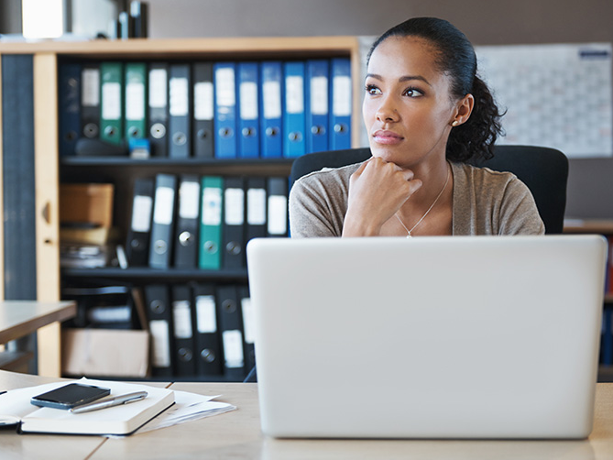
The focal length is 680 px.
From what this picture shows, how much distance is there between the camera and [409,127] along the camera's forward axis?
4.44ft

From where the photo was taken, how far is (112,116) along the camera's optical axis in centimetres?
268

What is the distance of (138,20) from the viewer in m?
2.74

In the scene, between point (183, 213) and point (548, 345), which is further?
point (183, 213)

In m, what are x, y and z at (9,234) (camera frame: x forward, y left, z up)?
(2.64, 1.15, -0.02)

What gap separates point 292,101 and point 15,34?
1240 mm

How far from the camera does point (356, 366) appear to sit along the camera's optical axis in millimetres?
701

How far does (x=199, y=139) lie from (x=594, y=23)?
192 cm

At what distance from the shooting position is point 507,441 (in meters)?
0.73

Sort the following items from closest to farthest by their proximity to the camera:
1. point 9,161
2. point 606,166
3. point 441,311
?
point 441,311 → point 9,161 → point 606,166

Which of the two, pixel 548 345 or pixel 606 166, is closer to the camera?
pixel 548 345

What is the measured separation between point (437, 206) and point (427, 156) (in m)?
0.11

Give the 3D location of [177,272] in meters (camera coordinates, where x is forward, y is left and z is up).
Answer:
(2.67, 0.50, -0.17)

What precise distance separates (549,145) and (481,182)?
6.30 feet

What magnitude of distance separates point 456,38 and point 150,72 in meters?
1.56

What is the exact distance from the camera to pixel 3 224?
8.63ft

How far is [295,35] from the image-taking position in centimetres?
320

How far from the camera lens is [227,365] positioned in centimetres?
273

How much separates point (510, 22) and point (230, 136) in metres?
1.48

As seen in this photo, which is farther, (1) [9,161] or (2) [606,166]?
(2) [606,166]

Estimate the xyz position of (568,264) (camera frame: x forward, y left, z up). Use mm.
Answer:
(669, -258, -34)

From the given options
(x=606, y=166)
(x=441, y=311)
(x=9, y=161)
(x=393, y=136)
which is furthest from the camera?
(x=606, y=166)

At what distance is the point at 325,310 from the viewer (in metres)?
0.69
